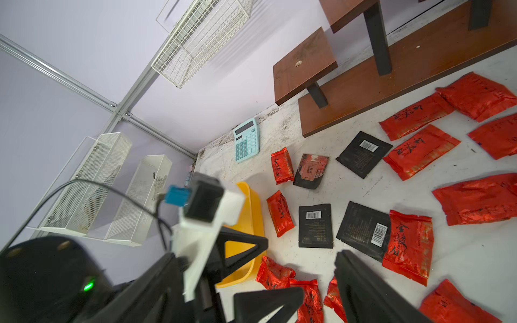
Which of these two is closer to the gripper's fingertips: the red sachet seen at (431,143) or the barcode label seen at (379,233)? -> barcode label
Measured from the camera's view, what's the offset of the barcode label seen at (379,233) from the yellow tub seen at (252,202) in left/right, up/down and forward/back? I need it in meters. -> 0.234 to the right, then 0.014 down, then 0.167 back
